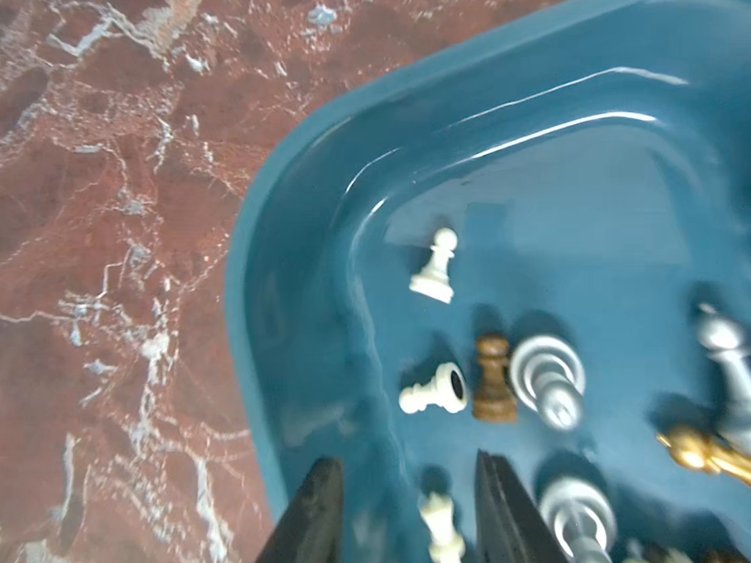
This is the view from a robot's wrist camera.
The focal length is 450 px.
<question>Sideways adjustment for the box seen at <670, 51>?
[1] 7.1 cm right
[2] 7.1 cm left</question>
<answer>[1]</answer>
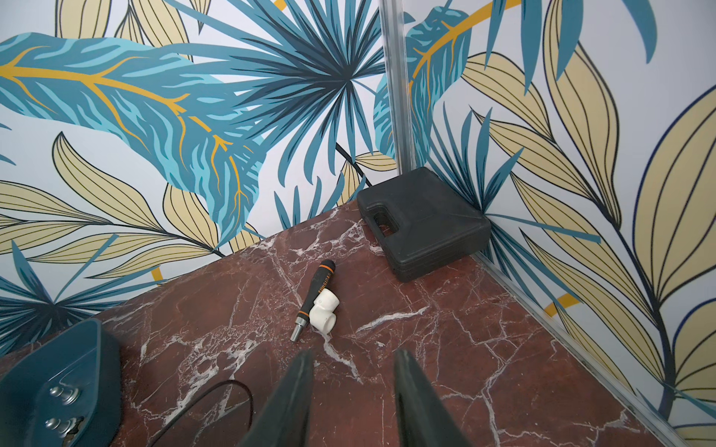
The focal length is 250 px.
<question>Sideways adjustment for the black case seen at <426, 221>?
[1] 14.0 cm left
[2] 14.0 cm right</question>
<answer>[2]</answer>
